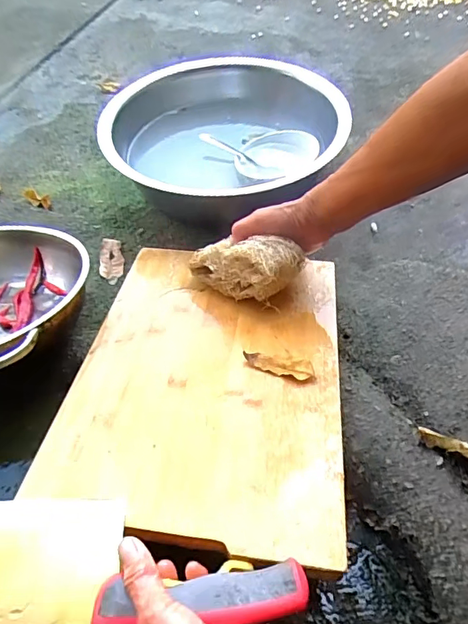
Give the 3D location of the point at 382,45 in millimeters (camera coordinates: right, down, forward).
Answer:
(317, -570, 1010)

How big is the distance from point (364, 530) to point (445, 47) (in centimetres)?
99.5

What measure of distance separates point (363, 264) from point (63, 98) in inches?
27.11

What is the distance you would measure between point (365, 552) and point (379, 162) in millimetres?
339

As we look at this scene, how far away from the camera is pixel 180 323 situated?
1.734 ft

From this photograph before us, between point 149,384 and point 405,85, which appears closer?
point 149,384

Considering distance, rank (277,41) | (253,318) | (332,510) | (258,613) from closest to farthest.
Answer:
(258,613) → (332,510) → (253,318) → (277,41)

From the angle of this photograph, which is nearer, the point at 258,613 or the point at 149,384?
the point at 258,613

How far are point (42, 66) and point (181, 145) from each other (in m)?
0.455

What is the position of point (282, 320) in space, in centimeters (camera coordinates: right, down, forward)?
(5.5, 0.9, 53.3)

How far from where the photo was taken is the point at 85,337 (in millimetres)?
560

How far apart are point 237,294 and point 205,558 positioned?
0.276 meters

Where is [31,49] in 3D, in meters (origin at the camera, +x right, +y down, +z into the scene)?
(-0.459, -0.594, 1.067)

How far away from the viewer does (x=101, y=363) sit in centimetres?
48.3

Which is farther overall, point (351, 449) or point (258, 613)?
point (351, 449)

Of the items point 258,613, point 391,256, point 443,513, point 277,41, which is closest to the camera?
point 258,613

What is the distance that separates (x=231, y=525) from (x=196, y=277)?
0.295 meters

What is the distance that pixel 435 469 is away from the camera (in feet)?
1.468

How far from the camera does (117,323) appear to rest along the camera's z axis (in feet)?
1.739

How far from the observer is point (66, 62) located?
3.287ft

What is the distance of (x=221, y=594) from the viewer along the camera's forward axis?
306mm

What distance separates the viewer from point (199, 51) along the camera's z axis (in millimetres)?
1083

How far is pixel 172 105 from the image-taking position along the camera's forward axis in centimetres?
78.7
